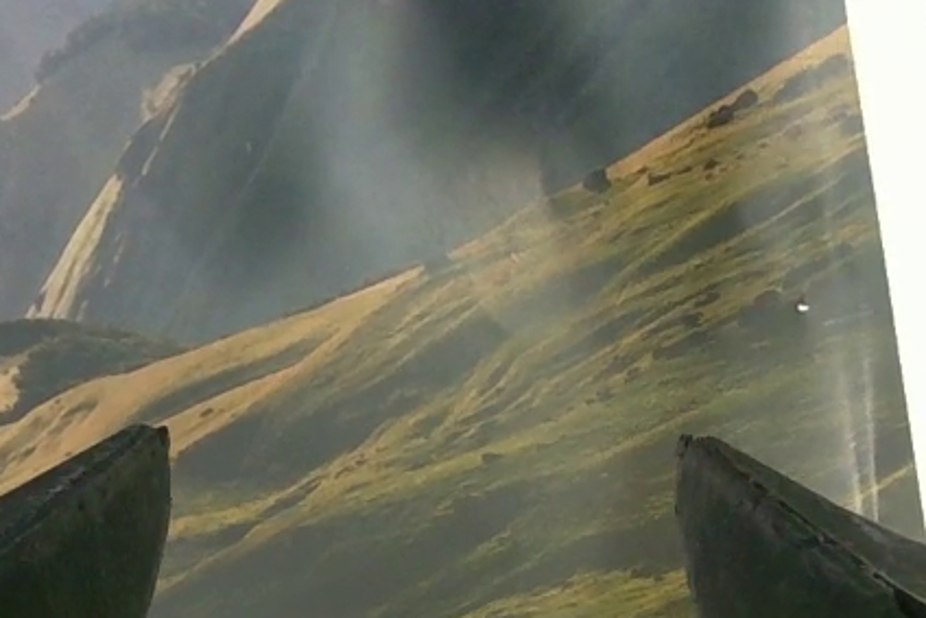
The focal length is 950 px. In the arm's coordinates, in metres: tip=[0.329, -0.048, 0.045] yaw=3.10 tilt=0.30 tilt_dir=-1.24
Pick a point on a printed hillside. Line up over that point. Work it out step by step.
Printed hillside: pixel (516, 5)
Going straight down, the gripper lands at: (440, 344)
Gap right in the image ~ 0.011 m
Gap up in the image ~ 0.062 m
Image right, in the arm's axes = (cos(yaw), sin(yaw)) = (cos(3.10), sin(3.10)) = (-0.999, 0.042)
Image up, in the arm's axes = (-sin(yaw), cos(yaw)) = (-0.042, -0.999)
Move = gap right * image right + gap up * image up = 0.011 * (-0.999, 0.042) + 0.062 * (-0.042, -0.999) = (-0.014, -0.061) m
Goal = tip + move = (0.329, -0.048) + (-0.014, -0.061) = (0.315, -0.109) m
Distance to move = sqrt((-0.014)**2 + (-0.061)**2) = 0.063 m
Lined up to begin with (within 0.02 m)? 0.063 >= 0.02, so no
